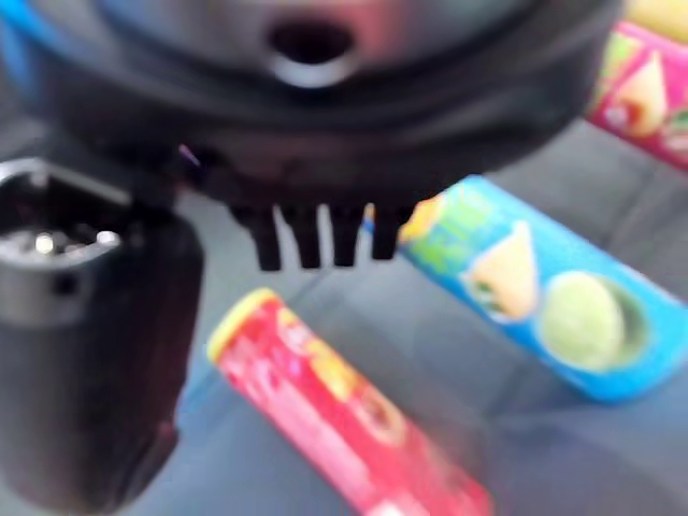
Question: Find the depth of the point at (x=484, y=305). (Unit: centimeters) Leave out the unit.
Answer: 18.4

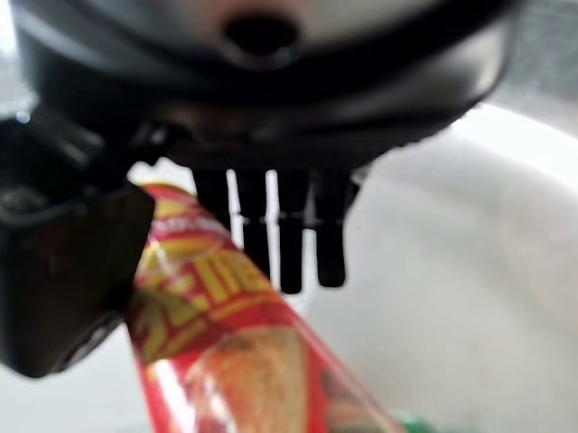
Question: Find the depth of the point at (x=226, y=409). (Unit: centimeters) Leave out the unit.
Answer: 6.2

